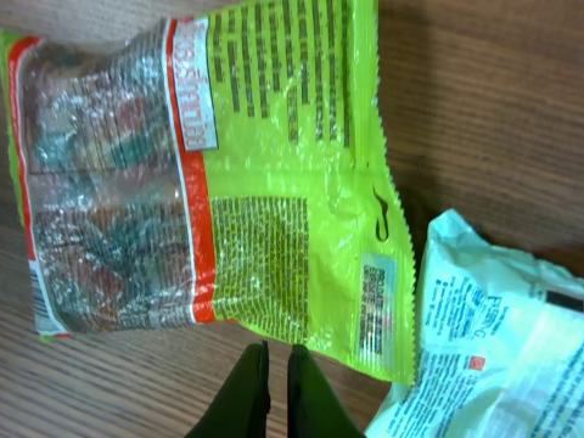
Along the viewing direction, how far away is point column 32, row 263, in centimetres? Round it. 16 centimetres
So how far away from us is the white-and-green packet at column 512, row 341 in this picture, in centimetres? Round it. 13 centimetres
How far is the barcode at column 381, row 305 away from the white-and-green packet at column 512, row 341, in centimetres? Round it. 4 centimetres
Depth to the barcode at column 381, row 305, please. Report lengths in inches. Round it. 6 inches
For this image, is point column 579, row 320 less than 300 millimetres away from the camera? yes
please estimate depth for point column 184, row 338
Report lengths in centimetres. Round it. 19 centimetres
